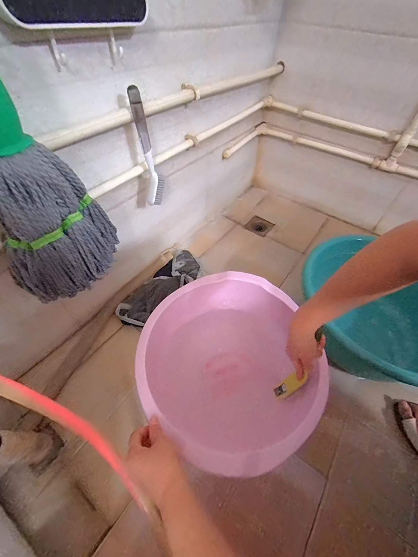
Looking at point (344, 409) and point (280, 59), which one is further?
point (280, 59)

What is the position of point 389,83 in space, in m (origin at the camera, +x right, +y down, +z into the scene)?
(0.589, -0.637, 0.752)

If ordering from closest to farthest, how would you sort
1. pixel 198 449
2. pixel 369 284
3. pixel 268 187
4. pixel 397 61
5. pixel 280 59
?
1. pixel 369 284
2. pixel 198 449
3. pixel 397 61
4. pixel 280 59
5. pixel 268 187

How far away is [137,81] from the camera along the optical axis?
47.5cm

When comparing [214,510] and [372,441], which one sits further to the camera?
[372,441]

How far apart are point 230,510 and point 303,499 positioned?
163 mm

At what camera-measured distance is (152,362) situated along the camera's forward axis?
54.7 cm

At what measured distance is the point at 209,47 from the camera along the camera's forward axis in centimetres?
59.5

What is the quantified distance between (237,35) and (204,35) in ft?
0.55

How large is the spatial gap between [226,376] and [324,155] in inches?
36.54

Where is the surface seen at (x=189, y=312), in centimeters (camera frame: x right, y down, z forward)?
(-4.9, 8.6, 62.5)

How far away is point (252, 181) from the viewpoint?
3.884 feet

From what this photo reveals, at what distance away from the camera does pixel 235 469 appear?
378 mm

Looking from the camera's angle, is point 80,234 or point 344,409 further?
point 344,409

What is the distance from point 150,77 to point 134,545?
907 mm

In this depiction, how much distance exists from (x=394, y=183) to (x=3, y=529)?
130.2 cm

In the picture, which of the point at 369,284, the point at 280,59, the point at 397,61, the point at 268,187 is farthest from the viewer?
the point at 268,187

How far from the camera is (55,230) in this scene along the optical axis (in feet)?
1.21

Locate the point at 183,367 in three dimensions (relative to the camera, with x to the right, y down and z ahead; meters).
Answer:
(-0.060, 0.211, 0.577)

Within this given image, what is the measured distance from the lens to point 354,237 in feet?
2.33

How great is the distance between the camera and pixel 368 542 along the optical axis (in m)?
0.46

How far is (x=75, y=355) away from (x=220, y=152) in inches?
32.96

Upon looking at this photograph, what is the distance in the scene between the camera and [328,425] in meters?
0.61
